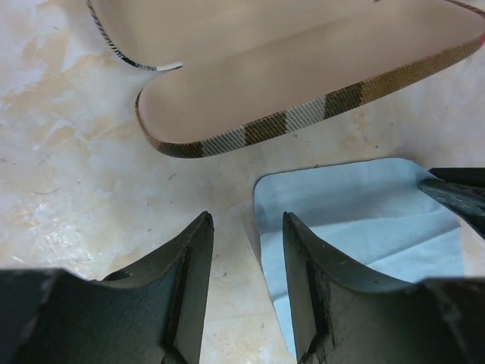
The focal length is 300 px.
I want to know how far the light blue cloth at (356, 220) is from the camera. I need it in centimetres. Maybe 18.1 centimetres.
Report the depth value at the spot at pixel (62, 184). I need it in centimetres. The depth is 14.3 centimetres.
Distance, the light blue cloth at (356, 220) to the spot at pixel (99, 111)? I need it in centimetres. Roughly 15.5 centimetres in a straight line.
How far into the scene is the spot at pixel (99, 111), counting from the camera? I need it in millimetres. About 142 millimetres.
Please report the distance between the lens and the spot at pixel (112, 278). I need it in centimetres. Roughly 7.2 centimetres from the viewpoint.
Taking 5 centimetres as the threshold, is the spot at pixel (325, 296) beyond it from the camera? yep
